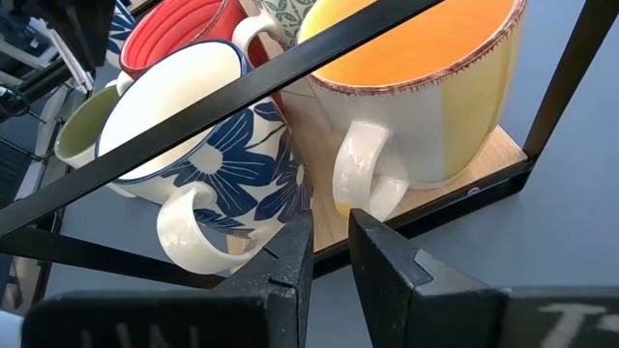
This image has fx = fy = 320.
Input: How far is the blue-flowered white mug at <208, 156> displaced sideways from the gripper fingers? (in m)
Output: left by 0.054
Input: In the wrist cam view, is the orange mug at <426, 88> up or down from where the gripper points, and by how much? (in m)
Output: up by 0.044
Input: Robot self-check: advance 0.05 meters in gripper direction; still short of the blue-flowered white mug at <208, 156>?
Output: nope
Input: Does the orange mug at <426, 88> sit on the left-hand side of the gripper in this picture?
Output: nope
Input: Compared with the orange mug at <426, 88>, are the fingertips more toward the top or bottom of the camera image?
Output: bottom
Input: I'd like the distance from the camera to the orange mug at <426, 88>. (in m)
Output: 0.128
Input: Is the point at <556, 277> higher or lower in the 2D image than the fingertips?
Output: lower
